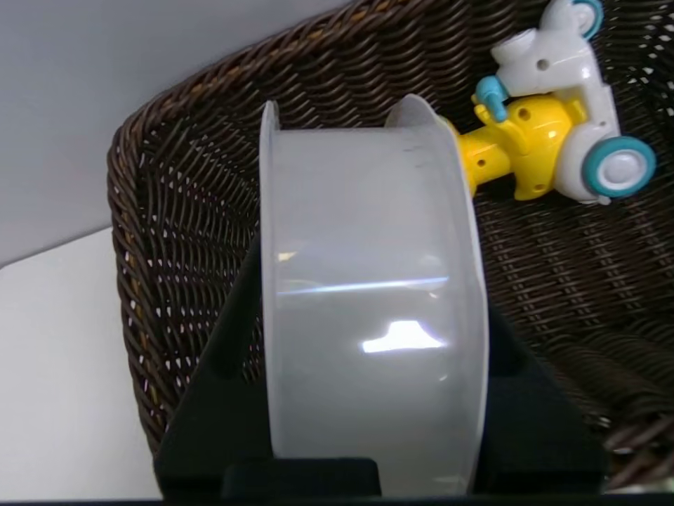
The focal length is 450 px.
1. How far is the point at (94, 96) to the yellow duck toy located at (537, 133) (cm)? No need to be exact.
approx. 21 centimetres
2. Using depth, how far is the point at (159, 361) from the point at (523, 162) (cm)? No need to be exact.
approx. 19 centimetres
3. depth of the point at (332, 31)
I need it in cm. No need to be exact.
approx. 20 centimetres
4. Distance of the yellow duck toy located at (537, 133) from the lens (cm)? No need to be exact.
approx. 21 centimetres
